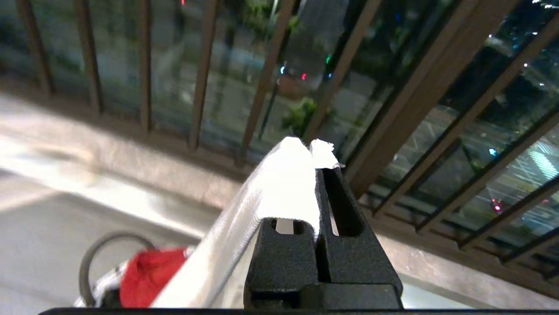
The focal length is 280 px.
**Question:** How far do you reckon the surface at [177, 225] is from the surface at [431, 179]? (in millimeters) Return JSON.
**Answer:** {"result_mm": 707}

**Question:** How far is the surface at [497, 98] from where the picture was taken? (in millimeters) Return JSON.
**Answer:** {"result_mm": 524}

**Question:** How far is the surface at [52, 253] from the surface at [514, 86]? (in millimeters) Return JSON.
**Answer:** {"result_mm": 1158}

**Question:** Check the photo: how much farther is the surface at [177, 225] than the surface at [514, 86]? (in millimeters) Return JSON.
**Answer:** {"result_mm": 339}

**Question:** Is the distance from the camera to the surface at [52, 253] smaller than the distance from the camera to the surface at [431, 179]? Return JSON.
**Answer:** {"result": false}

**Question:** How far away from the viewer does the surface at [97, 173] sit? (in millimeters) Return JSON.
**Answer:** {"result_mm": 738}

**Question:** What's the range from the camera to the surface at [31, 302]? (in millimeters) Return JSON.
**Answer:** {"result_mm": 692}

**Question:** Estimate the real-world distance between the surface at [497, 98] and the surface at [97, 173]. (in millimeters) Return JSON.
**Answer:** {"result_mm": 923}

